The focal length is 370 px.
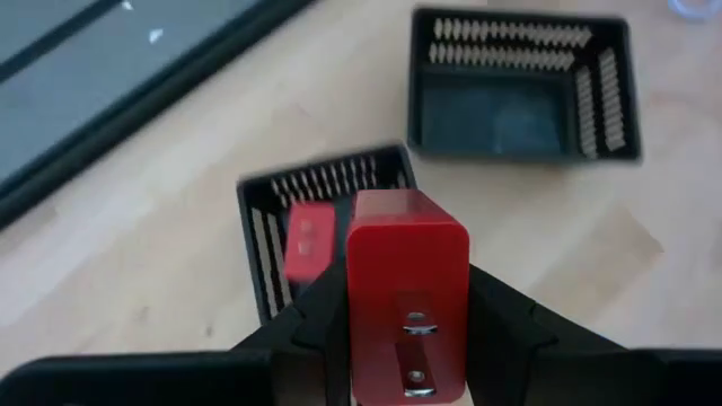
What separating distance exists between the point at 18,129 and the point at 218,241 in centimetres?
19.6

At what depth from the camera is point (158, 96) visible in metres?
0.29

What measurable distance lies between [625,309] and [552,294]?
54mm

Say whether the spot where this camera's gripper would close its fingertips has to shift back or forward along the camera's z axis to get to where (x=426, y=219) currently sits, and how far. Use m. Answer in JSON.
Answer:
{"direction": "back", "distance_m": 0.028}

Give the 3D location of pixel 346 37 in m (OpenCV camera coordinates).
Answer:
(-0.015, -0.146, 0.315)

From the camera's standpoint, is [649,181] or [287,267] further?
[649,181]

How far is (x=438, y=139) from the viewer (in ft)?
0.96

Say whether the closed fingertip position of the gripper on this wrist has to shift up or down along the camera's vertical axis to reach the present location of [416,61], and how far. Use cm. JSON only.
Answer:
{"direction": "up", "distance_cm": 12.6}

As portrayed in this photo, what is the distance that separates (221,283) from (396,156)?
6.29 inches

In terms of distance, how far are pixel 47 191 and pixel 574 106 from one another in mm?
427

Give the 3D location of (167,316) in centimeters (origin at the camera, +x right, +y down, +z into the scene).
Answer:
(-14.5, 8.1, 26.7)

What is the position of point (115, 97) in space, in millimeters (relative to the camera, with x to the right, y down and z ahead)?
(-205, -90, 299)

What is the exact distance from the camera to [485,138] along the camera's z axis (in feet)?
0.96

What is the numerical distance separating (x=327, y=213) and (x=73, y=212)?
0.22 meters

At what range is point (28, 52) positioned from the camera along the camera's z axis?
31.4 cm

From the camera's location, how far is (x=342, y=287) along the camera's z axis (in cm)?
8.4

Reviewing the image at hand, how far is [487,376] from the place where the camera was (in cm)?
7.5

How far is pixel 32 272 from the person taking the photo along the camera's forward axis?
275 mm

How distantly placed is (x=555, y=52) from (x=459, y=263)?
27.8 cm

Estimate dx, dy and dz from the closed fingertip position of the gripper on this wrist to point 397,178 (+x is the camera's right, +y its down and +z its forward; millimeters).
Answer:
(13, -38, 145)

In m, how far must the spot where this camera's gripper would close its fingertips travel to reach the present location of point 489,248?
0.19

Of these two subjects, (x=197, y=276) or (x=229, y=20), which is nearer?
(x=197, y=276)

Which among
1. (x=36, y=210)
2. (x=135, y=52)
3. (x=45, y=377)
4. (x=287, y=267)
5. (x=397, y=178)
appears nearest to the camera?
(x=45, y=377)

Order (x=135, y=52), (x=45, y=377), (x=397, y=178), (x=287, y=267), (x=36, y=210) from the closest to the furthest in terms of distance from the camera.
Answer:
(x=45, y=377) → (x=287, y=267) → (x=397, y=178) → (x=36, y=210) → (x=135, y=52)

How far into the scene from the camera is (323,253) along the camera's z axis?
217mm

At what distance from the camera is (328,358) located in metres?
0.06
